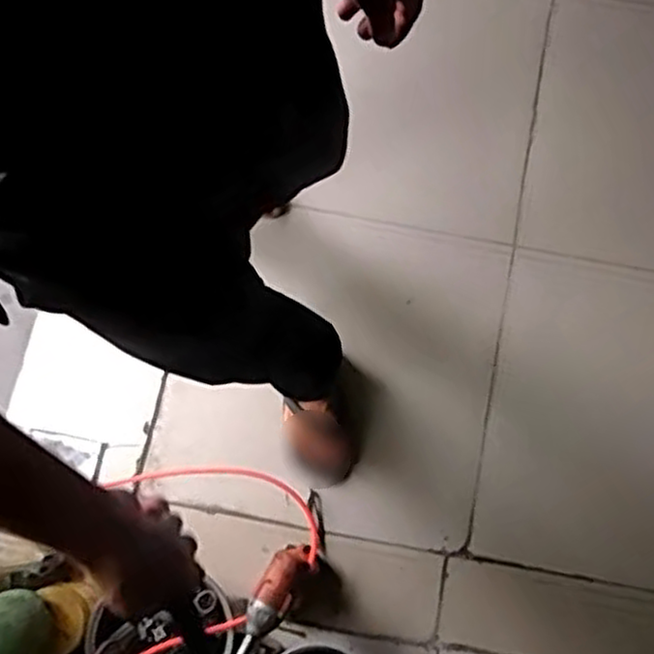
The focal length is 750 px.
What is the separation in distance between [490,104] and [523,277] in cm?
36.6

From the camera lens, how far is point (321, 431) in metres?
1.371

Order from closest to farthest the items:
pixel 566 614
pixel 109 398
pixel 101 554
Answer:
pixel 101 554 → pixel 566 614 → pixel 109 398

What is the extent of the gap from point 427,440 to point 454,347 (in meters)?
0.188

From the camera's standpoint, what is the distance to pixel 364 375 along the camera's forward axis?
1389 millimetres

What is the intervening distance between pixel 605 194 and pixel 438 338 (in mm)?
458

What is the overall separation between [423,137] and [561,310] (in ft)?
1.446

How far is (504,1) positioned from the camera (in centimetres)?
153.1

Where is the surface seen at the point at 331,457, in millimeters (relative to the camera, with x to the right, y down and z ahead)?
(9, 235, 1357)

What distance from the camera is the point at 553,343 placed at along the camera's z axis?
4.626ft

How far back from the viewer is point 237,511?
1.327m

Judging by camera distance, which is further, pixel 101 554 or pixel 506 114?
pixel 506 114

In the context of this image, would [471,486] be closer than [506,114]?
Yes

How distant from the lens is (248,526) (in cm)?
132.6

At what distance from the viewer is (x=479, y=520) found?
4.325 ft

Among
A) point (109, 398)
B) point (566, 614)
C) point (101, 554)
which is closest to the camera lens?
point (101, 554)

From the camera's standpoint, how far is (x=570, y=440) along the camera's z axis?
1.366 meters

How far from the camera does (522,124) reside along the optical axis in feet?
4.922

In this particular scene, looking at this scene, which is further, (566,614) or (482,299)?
(482,299)

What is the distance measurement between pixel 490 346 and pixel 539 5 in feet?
2.375

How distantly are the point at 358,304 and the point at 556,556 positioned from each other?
23.17 inches

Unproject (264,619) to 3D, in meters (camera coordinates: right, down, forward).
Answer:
(-0.087, 0.419, 1.083)

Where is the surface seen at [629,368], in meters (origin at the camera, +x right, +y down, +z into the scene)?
(0.584, 0.080, 1.387)
